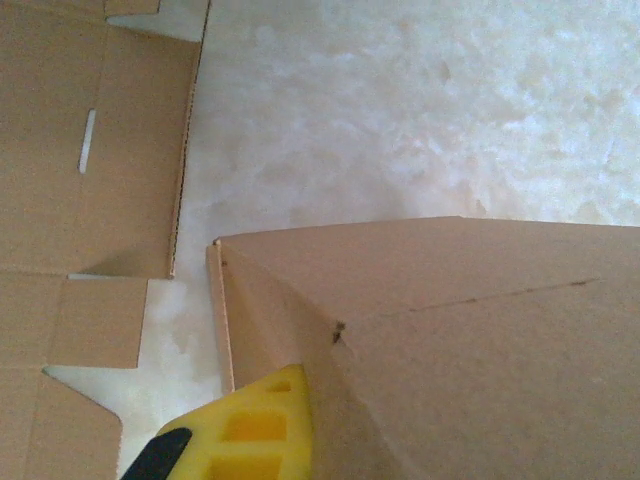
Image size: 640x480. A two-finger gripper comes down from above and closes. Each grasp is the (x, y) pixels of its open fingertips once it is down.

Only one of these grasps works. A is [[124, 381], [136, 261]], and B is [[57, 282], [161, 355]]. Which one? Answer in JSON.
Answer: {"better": "A", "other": "slips"}

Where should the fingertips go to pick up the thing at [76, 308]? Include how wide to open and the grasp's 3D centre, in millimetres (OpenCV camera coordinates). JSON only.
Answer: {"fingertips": [[105, 258], [116, 382]], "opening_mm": 66, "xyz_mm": [-108, 41, 209]}

